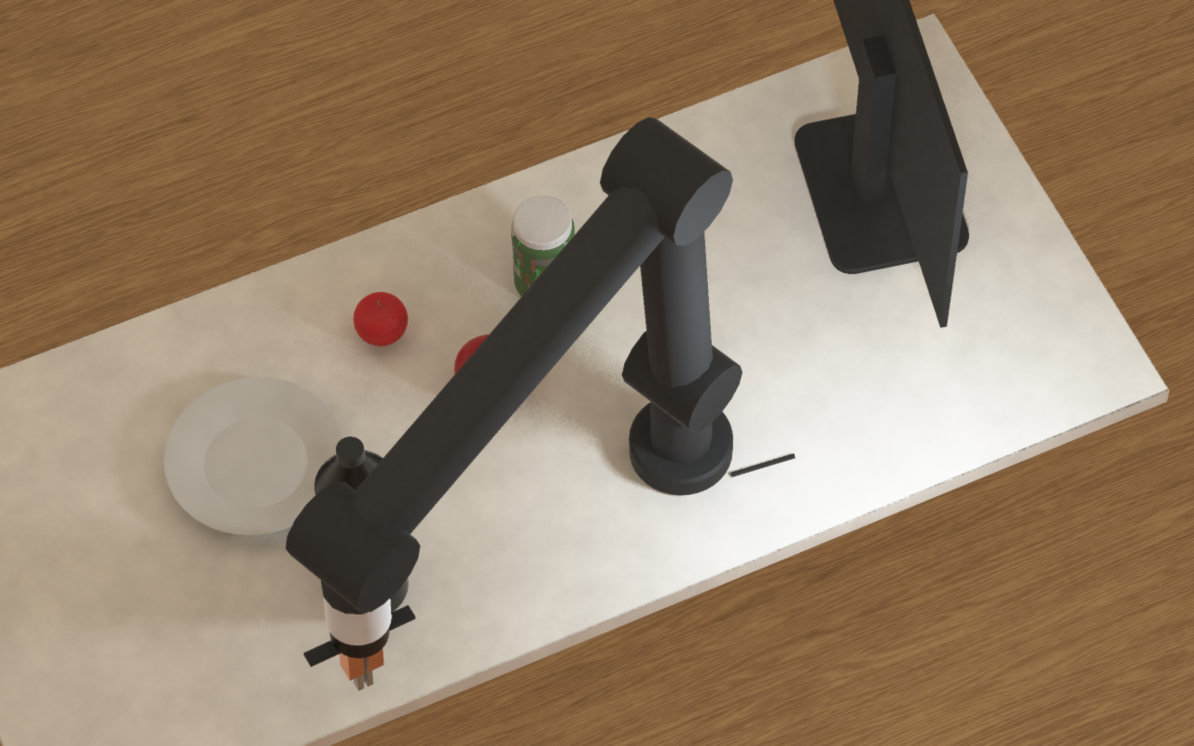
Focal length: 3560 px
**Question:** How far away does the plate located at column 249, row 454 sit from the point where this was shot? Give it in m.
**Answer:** 4.11 meters.

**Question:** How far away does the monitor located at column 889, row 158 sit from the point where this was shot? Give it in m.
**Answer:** 4.18 meters.

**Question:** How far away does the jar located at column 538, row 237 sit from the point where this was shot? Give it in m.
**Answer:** 4.10 meters.

